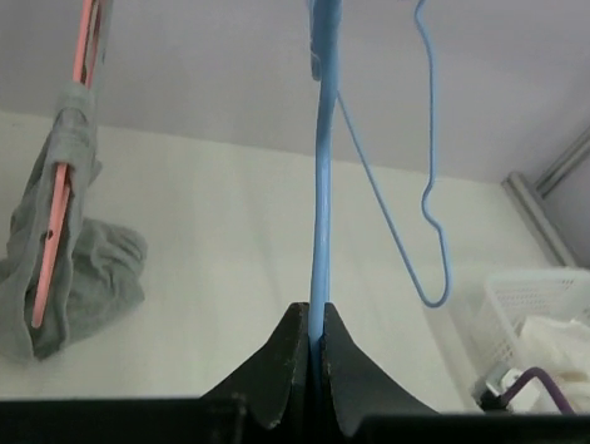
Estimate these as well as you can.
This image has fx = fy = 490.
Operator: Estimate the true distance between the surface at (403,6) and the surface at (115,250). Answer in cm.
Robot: ~51.2 cm
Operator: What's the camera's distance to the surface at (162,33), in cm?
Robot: ~67.4 cm
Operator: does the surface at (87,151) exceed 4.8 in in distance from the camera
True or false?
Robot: True
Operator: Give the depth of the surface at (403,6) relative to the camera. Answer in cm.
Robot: ~70.4 cm
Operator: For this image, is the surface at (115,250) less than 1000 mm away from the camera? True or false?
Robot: True
